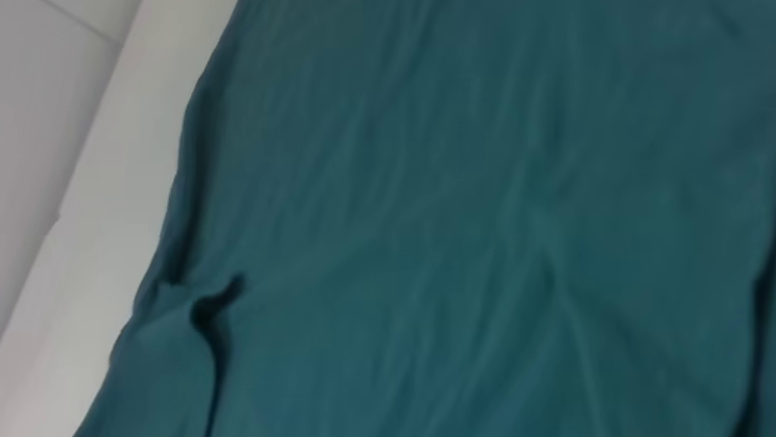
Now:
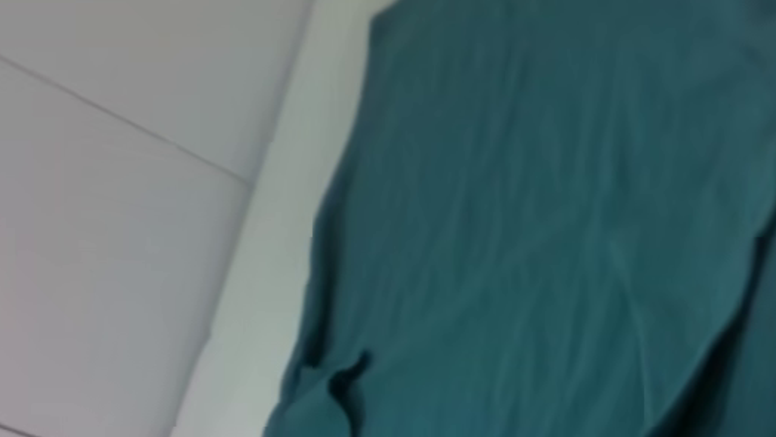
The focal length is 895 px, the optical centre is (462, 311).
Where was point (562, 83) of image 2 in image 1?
[490, 0]
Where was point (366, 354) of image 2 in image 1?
[238, 279]
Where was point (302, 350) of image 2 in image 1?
[164, 260]
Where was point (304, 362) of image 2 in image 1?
[164, 276]
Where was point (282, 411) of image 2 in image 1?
[133, 330]
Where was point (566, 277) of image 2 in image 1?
[480, 239]
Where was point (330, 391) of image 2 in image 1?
[192, 319]
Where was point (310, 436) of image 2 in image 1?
[167, 364]
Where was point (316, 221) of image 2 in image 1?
[189, 109]
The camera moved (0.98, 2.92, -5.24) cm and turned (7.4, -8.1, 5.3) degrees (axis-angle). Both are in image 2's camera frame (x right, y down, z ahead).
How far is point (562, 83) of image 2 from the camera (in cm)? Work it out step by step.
Same point in image 1: (490, 0)
Lens distortion: small
With the camera's turn undone = (490, 0) rotated by (-7.4, 8.1, -5.3) degrees = (592, 115)
Shift in y = 115 - 83 = 32 px
Pixels from centre = 115 - 311 = -196 px
Depth = (focal length * move down - pixels from centre * move ahead) / shift = (895 * 2.92 - (-196) * (-5.24)) / 32 = (2613.4 - 1027.04) / 32 = 1586.36 / 32 = 49.6 cm
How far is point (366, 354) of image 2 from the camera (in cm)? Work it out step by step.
Same point in image 1: (238, 279)
Lens distortion: small
With the camera's turn undone = (238, 279) rotated by (-7.4, 8.1, -5.3) degrees = (371, 409)
Shift in y = 409 - 354 = 55 px
Pixels from centre = 409 - 311 = 98 px
Depth = (focal length * move down - pixels from centre * move ahead) / shift = (895 * 2.92 - 98 * (-5.24)) / 55 = (2613.4 - (-513.52)) / 55 = 3126.92 / 55 = 56.9 cm
